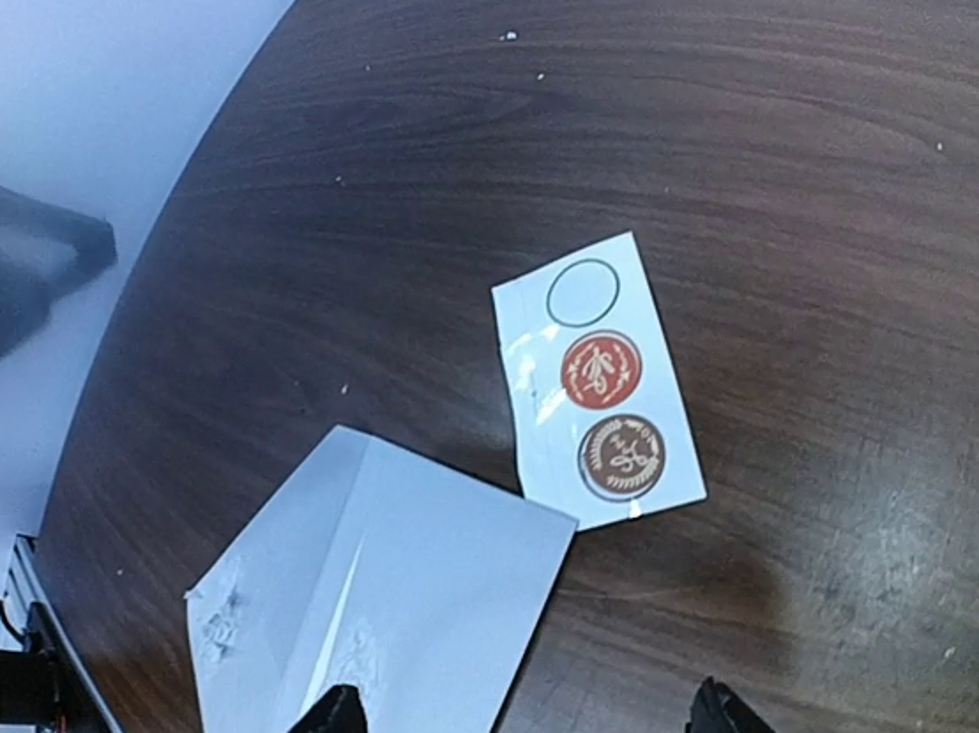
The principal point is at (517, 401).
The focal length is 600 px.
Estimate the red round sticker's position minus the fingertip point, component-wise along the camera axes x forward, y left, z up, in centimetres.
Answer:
(13.7, -3.1, 6.5)
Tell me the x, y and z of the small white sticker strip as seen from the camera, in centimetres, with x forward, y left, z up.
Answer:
(22.0, -3.2, -1.6)
